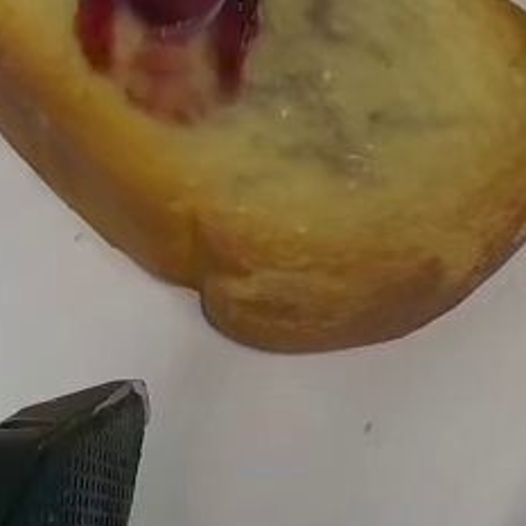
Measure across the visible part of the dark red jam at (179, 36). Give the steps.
True size ≈ 3.4 cm
Edges: (82, 51), (259, 25)
Apparent size = sqrt((259 - 82)^2 + (51 - 25)^2) = 179 px
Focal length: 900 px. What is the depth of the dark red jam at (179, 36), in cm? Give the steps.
Distance from the camera = focal length * true size / apparent size = 900 * 3.4 / 179 = 17.1 cm
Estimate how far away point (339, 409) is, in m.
0.157
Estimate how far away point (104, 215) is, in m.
0.158
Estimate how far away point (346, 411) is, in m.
0.157
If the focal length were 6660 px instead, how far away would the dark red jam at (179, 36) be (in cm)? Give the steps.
Distance from the camera = focal length * true size / apparent size = 6660 * 3.4 / 179 = 126.5 cm
